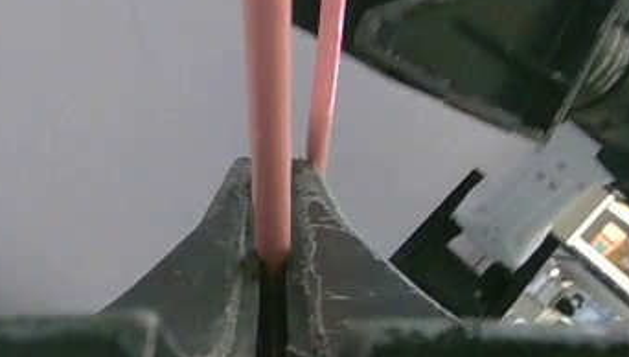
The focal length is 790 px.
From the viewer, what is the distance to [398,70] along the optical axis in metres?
0.272

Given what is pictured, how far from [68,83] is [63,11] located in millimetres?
63

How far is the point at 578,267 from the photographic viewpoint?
1082 millimetres

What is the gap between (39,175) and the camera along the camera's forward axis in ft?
2.293

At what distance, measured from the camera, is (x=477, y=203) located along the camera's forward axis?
0.582 m

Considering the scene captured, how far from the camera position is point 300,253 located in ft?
0.330

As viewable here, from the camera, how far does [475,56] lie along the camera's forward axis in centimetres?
28.2

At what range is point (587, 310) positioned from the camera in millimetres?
1107

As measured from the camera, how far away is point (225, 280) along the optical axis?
0.296ft

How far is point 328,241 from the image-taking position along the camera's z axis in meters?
0.103

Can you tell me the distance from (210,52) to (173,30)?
0.039 metres

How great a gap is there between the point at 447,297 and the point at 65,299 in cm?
36.7

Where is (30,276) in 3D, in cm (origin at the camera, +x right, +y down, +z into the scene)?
(-26.3, 8.9, 73.5)

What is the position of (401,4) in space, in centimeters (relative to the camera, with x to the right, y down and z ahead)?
(3.0, -5.9, 26.5)

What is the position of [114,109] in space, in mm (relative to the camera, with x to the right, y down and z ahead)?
(-178, -62, 694)

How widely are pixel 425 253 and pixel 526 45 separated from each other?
1.121 feet
